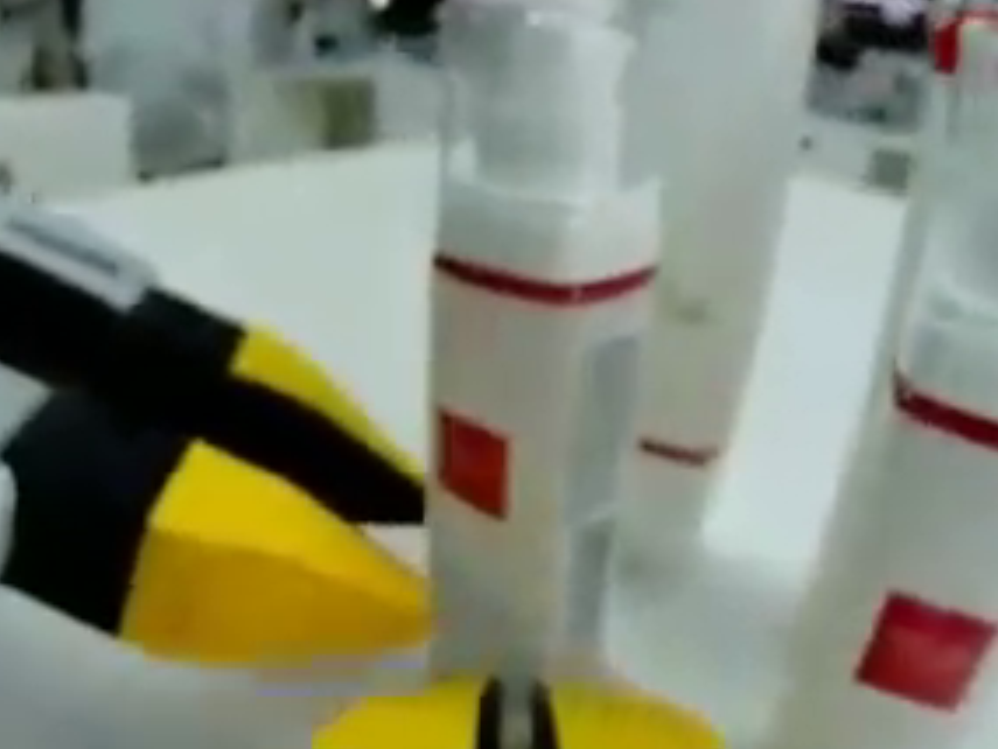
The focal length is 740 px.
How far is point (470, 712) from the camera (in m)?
0.097
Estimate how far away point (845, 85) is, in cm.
442.4
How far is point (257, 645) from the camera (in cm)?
9.3
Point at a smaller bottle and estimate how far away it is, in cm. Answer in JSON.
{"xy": [548, 229], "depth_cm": 9.1}
